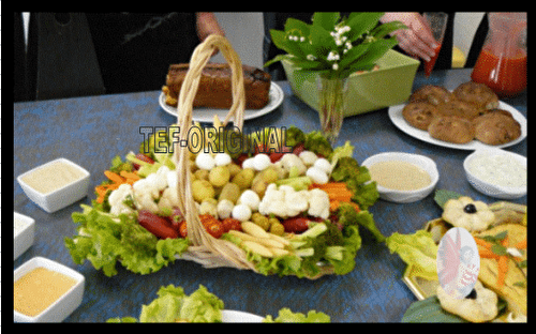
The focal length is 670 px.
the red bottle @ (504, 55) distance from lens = 1.48 metres
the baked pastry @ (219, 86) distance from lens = 1.47 metres
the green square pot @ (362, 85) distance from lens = 1.43 metres
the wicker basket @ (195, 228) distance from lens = 1.03 metres
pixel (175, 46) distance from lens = 1.86 metres
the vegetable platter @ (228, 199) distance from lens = 1.13 metres
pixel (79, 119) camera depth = 1.47 metres
